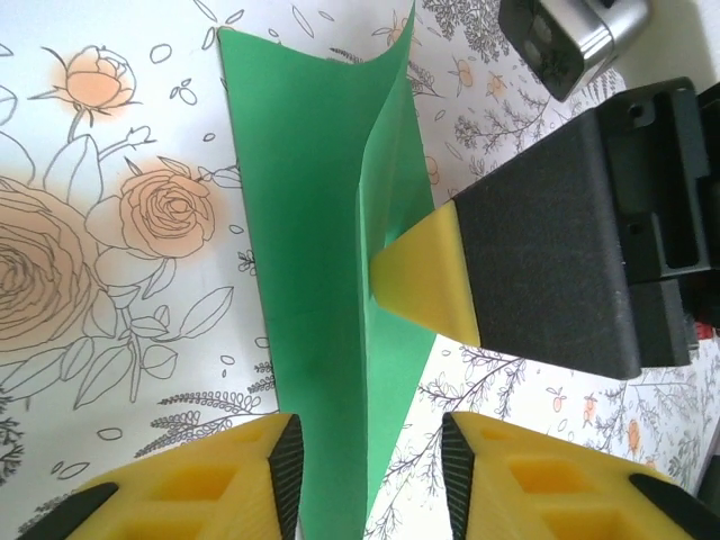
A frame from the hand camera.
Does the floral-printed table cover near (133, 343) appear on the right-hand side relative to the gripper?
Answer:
no
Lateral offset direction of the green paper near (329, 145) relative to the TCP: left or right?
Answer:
left
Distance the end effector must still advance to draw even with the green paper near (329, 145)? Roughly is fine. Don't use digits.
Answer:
nine centimetres
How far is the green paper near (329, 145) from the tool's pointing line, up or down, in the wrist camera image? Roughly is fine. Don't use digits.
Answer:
up: four centimetres
